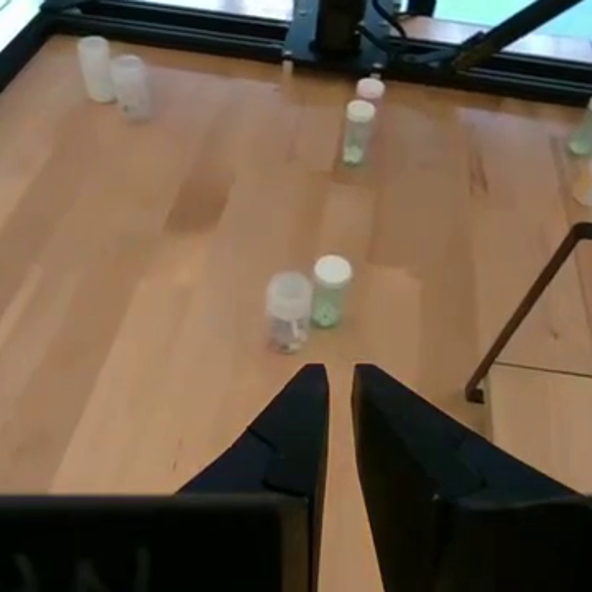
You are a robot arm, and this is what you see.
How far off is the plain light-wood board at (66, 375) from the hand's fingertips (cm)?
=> 34 centimetres from the fingertips.
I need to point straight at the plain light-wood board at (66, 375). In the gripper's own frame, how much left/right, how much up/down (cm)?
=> The gripper should go 18 centimetres left and 13 centimetres down.
